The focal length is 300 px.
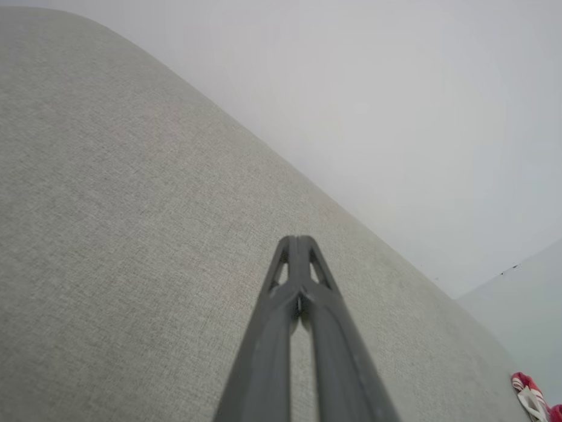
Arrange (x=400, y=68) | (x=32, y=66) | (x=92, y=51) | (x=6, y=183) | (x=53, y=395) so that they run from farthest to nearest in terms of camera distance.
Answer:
(x=400, y=68) → (x=92, y=51) → (x=32, y=66) → (x=6, y=183) → (x=53, y=395)

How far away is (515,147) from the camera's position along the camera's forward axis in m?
0.570

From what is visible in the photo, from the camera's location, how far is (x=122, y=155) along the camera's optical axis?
249mm

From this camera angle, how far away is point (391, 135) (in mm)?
594

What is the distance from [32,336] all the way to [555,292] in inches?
43.97

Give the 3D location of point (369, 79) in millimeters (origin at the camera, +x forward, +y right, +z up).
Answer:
(539, 168, 248)

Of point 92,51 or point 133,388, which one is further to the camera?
point 92,51

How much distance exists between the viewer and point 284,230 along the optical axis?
0.316 metres

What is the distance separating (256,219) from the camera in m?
0.301

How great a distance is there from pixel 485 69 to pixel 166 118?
0.547 m

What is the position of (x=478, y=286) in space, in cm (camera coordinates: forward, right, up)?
(80.6, 55.9, -21.5)

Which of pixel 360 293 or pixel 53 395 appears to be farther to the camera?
pixel 360 293

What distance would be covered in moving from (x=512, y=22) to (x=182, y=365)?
0.659 meters

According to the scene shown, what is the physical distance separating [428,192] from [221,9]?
0.564 meters

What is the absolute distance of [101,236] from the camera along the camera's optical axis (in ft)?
0.643

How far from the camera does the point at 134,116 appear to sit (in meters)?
0.293

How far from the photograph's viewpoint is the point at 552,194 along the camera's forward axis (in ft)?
2.031

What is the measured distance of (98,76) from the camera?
307 mm

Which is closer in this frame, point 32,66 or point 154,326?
point 154,326

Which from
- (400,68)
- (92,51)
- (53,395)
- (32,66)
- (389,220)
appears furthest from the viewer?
(389,220)

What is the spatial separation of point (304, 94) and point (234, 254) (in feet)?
1.390

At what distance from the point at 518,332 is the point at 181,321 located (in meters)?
1.070

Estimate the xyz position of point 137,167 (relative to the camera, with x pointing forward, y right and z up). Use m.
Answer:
(0.250, -0.119, 0.036)
